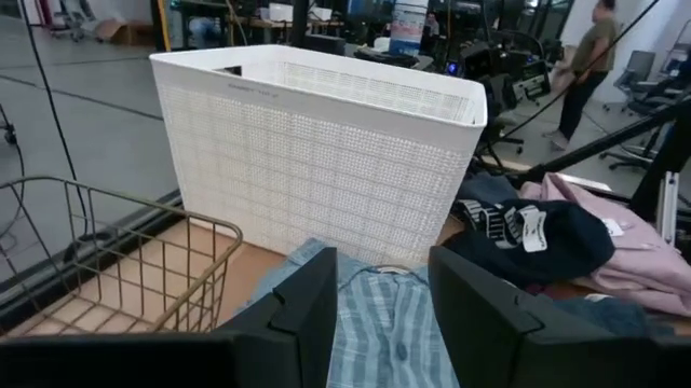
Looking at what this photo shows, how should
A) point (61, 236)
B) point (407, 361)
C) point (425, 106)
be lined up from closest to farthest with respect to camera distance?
1. point (407, 361)
2. point (425, 106)
3. point (61, 236)

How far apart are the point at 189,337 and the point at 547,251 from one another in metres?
0.516

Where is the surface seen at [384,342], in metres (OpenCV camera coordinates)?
(0.027, 0.108, 0.260)

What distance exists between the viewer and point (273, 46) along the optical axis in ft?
1.996

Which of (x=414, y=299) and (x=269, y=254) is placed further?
(x=269, y=254)

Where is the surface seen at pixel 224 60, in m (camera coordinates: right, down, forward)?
(-0.181, -0.199, 0.505)

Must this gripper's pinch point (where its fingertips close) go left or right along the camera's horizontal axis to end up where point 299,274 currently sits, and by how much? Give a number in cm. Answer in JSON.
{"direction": "left", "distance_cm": 2.2}

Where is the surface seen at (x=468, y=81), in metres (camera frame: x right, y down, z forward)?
(0.186, -0.182, 0.543)

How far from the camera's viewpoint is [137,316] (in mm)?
345

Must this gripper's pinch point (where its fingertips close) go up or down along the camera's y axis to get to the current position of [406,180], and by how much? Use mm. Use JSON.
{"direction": "up", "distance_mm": 36}

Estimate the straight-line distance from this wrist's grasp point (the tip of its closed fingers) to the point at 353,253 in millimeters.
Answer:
302

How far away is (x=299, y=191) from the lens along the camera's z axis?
39.0 centimetres

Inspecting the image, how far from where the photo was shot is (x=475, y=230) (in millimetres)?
533

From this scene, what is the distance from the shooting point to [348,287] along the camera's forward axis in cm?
29.8

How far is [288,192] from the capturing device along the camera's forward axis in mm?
396

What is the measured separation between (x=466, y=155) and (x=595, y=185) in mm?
647

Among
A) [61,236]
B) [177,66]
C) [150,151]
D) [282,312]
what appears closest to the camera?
[282,312]

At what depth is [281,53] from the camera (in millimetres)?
616

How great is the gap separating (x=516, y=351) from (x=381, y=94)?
1.860ft

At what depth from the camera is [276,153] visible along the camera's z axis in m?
0.374

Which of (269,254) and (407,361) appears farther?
(269,254)

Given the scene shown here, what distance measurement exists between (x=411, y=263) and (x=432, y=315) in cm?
10.0

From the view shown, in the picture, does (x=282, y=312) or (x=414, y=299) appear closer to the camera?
(x=282, y=312)

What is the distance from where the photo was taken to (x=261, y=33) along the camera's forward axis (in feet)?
15.846

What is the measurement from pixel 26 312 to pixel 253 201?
0.234m

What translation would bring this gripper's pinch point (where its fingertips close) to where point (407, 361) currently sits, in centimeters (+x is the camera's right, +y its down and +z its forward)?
(3.2, 9.9, 14.1)

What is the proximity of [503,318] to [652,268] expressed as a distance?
1.710 feet
